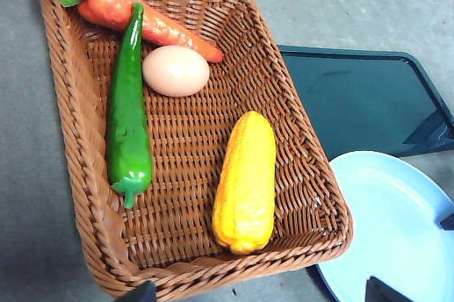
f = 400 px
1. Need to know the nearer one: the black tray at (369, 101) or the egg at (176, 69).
egg
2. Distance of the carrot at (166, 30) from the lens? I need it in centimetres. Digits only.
37.0
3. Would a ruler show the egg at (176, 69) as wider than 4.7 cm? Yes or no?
Yes.
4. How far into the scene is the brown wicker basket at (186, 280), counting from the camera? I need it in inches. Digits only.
9.6
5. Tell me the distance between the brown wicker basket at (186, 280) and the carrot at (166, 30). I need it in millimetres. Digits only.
243
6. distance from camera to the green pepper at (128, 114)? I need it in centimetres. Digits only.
31.9
